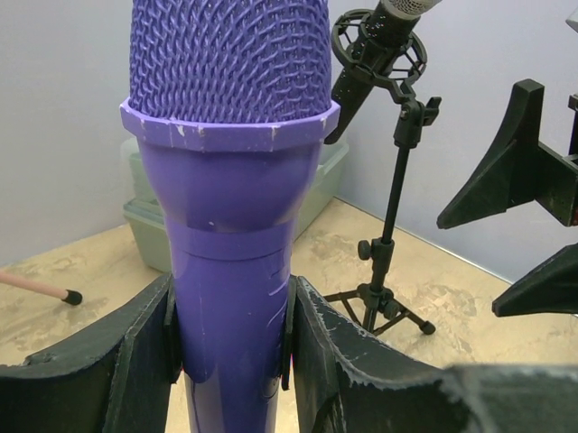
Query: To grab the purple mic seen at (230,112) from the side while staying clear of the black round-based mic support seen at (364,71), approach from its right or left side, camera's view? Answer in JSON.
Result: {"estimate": "left"}
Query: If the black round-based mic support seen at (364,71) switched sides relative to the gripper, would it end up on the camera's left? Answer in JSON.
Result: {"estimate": "yes"}
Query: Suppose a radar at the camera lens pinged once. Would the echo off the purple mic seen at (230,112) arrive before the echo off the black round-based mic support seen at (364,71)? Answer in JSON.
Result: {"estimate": "yes"}
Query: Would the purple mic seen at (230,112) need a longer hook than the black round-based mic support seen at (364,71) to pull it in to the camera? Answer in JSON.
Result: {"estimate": "no"}
